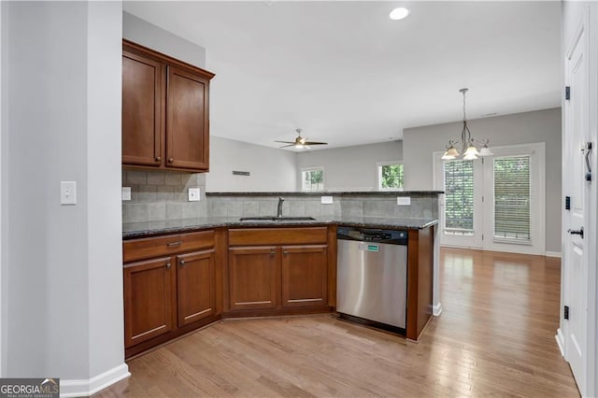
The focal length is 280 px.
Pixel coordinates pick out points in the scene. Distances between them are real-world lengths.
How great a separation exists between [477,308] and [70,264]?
11.4ft

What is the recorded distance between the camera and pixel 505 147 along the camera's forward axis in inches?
221

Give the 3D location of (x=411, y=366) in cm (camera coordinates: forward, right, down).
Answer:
(192, 76, 113)

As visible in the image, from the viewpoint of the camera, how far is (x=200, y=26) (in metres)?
2.64

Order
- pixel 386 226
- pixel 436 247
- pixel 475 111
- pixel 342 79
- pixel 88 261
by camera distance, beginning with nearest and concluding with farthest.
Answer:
pixel 88 261 < pixel 386 226 < pixel 436 247 < pixel 342 79 < pixel 475 111

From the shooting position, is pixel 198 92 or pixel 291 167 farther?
pixel 291 167

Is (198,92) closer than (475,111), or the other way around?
(198,92)

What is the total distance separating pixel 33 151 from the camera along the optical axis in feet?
5.23

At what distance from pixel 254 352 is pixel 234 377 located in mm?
301

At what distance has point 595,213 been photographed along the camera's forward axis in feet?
4.60

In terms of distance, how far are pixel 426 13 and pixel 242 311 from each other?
312 cm

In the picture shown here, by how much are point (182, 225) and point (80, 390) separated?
1163 millimetres

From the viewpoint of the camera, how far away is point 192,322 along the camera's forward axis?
93.3 inches

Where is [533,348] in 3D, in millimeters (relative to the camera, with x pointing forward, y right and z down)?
(2121, 1745, 1118)

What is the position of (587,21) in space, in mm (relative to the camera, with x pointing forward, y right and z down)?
(1504, 1524, -941)

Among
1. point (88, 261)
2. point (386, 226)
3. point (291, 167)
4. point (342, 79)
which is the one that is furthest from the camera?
point (291, 167)

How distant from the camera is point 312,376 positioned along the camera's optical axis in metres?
1.81

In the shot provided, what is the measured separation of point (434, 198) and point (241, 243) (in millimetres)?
1868

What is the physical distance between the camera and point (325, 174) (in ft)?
31.4

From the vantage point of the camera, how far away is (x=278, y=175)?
962 cm

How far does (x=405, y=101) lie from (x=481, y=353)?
3939 millimetres

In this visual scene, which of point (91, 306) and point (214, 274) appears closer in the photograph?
point (91, 306)

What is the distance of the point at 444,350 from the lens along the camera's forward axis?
6.98ft
